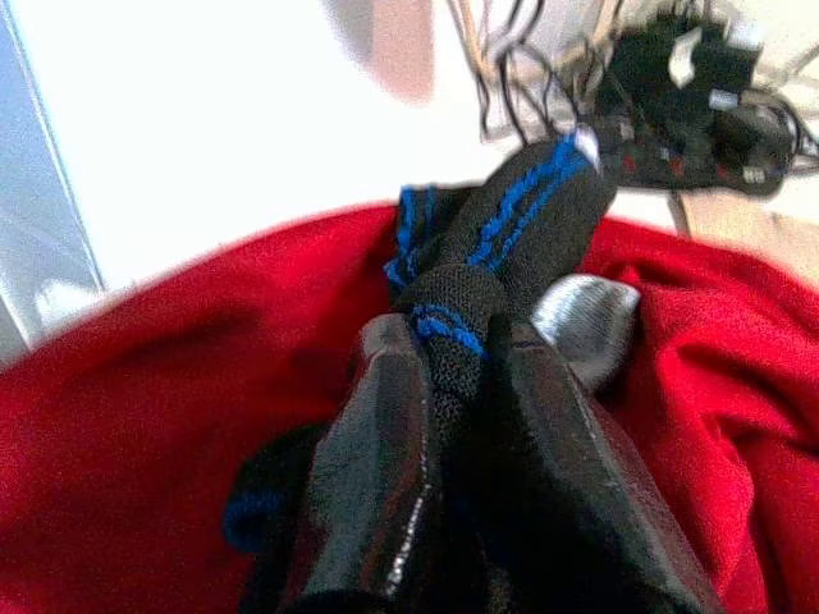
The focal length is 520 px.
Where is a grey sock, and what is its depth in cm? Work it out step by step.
Location: (584, 326)
Endpoints: (560, 280), (625, 355)
Size in the image = √((625 - 560)² + (355 - 280)²) = 99 px
Actual size ≈ 2.2 cm
Distance from the camera = focal length · actual size / size in the image = 520 · 2.2 / 99 = 11.6 cm
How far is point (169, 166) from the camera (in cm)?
25.2
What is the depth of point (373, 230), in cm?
14.4
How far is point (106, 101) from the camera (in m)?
0.215
